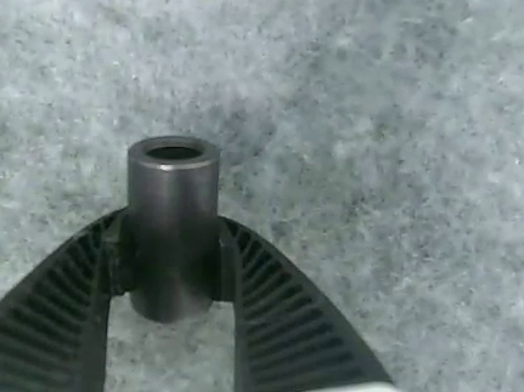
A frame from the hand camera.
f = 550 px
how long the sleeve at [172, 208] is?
0.040 m

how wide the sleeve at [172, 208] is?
0.019 m

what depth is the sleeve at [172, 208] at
0.110 m

